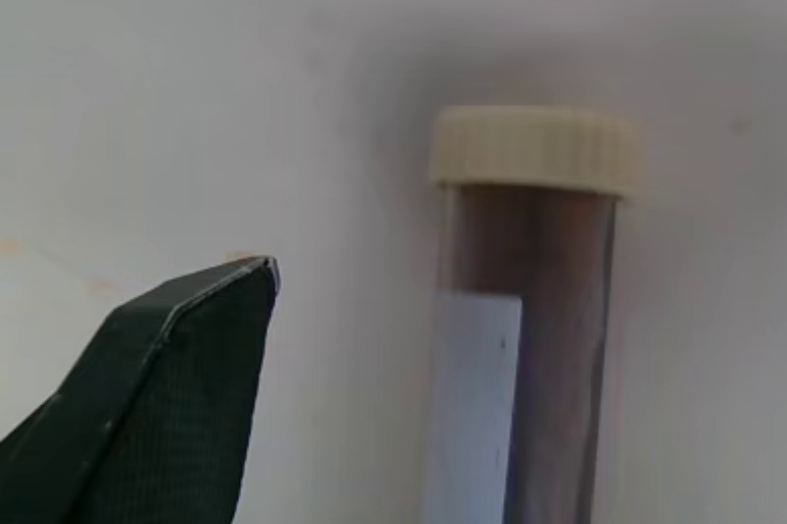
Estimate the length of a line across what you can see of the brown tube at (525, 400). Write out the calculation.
Physical size ~ 2.6 cm
Endpoints: (434, 395), (598, 405)
Size in pixels = sqrt((598 - 434)**2 + (405 - 395)**2) = 164 px
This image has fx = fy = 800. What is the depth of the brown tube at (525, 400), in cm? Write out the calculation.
Depth = focal length * physical size / size in pixels = 800 * 2.6 / 164 = 12.7 cm
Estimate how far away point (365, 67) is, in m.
0.156
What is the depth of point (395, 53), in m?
0.155
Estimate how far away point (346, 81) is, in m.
0.156
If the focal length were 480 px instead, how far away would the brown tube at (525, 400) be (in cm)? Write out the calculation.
Depth = focal length * physical size / size in pixels = 480 * 2.6 / 164 = 7.6 cm
